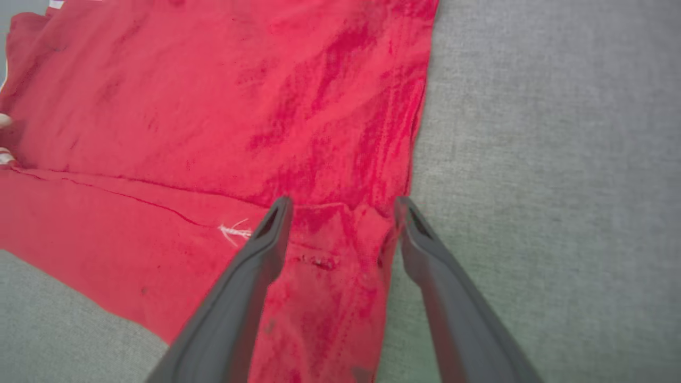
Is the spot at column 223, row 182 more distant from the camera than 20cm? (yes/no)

no

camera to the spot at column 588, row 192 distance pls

about 10.8cm

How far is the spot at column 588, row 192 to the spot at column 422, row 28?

about 11.8cm

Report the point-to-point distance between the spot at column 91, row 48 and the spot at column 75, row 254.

about 18.6cm

